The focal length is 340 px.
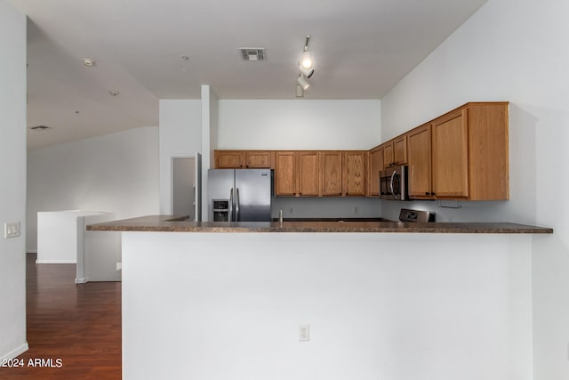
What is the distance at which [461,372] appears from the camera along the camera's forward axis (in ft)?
7.67

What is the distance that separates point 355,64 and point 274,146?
197cm

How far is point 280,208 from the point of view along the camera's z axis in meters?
5.65

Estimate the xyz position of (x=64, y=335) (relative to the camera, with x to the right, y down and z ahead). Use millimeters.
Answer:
(-2186, 1440, 3340)

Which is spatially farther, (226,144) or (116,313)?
(226,144)

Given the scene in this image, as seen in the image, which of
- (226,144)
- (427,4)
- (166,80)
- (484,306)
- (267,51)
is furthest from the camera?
(226,144)

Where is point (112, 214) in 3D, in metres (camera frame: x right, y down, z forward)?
(-3.25, 0.45, 6.36)

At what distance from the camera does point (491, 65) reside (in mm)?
2660

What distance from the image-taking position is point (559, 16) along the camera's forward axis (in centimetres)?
200

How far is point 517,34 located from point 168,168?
4.77 m

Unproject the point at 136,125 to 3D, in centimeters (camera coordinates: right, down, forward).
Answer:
(-336, -147, 763)

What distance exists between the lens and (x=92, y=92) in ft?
16.9

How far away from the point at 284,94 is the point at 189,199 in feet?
8.13

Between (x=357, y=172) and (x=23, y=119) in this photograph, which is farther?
(x=357, y=172)

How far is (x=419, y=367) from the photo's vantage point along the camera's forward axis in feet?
7.73

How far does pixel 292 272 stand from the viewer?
7.78 ft

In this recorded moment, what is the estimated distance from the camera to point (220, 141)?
5.50 m

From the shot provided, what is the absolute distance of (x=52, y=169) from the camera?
8008 millimetres

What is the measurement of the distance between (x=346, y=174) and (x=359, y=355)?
324 centimetres

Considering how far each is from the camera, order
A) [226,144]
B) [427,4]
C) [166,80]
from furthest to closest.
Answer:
[226,144] → [166,80] → [427,4]

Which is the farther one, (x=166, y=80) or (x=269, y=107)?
(x=269, y=107)

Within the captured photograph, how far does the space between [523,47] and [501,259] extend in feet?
4.79

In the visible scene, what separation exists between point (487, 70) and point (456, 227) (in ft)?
4.66
